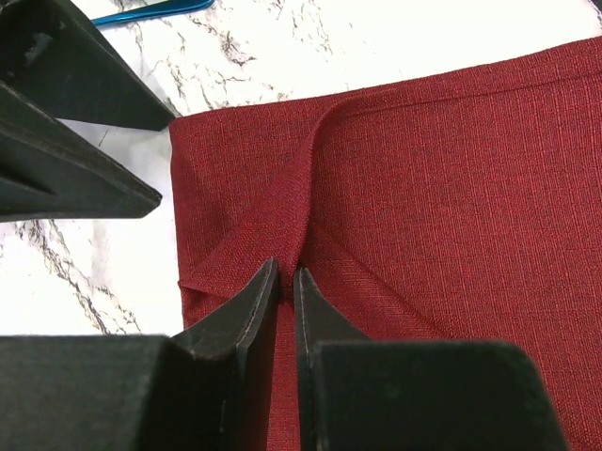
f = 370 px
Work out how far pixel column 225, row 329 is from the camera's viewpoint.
8.3 centimetres
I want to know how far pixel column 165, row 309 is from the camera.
20.6 centimetres
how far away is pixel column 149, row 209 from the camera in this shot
14.9 centimetres
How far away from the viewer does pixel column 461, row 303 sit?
16.5 centimetres
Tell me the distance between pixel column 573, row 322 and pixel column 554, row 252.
3.0 centimetres
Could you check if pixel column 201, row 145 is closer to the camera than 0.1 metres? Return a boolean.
false
